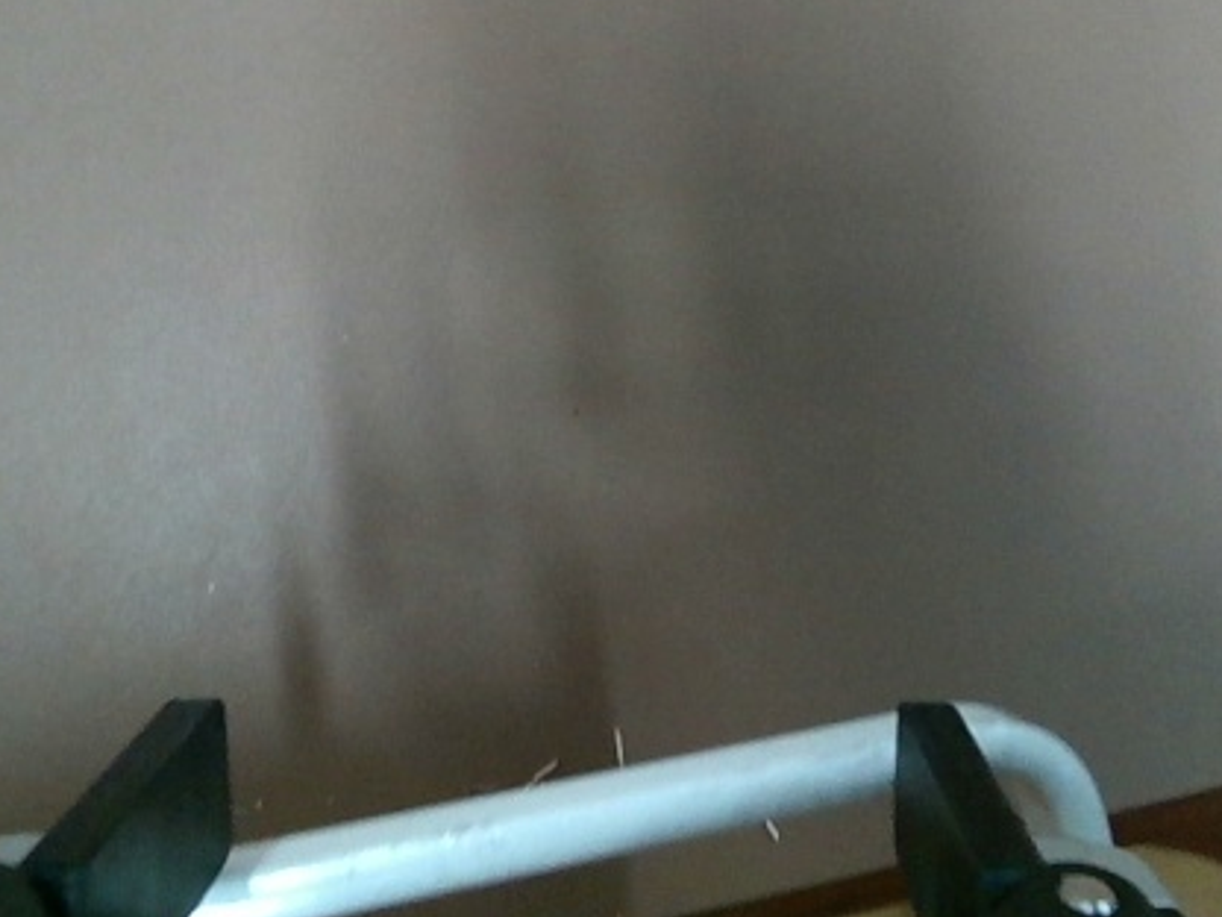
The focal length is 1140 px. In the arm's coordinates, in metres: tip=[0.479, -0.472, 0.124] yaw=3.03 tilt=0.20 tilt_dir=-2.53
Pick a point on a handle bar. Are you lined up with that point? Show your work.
Handle bar: pixel (627, 818)
Spot straight below the gripper: (520, 564)
Offset right in the image ~ 0.008 m
Offset up in the image ~ -0.010 m
Image right, in the arm's axes = (cos(yaw), sin(yaw)) = (cos(3.03), sin(3.03)) = (-0.994, 0.111)
Image up, in the arm's axes = (-sin(yaw), cos(yaw)) = (-0.111, -0.994)
Move = offset right * image right + offset up * image up = 0.008 * (-0.994, 0.111) + (-0.010) * (-0.111, -0.994) = (-0.007, 0.011) m
New position = tip + move = (0.479, -0.472) + (-0.007, 0.011) = (0.472, -0.461) m
Distance to move = sqrt((-0.007)**2 + 0.011**2) = 0.013 m
Lined up (within 0.02 m)? 0.013 < 0.02, so yes
